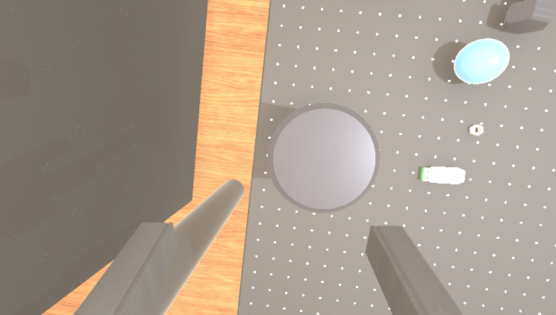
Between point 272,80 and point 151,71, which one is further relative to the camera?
point 151,71

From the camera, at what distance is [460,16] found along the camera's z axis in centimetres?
25.0

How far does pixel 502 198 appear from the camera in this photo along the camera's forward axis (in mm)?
270

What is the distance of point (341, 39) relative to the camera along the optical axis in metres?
0.257

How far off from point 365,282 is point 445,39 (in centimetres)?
27.2

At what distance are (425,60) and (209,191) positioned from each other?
860 millimetres

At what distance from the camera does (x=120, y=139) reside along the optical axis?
0.510 m

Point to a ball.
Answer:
(481,61)

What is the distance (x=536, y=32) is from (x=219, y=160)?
863 mm

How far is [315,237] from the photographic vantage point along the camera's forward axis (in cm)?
28.4

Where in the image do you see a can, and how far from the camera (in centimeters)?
[323,157], 16.3 centimeters

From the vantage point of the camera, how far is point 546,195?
26.8 centimetres

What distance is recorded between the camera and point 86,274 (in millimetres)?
464

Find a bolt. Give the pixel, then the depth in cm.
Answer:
(533, 5), 21.9 cm

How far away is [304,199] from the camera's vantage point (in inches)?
6.57

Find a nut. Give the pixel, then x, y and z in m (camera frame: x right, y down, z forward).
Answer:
(478, 131), at (0.205, -0.026, 0.261)

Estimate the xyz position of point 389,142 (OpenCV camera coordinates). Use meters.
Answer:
(0.118, -0.015, 0.268)

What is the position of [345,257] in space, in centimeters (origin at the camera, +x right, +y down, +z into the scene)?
(7.5, 11.2, 28.6)

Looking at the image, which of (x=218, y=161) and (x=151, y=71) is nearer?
(x=151, y=71)

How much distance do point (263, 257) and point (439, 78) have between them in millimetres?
269

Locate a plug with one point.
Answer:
(442, 175)
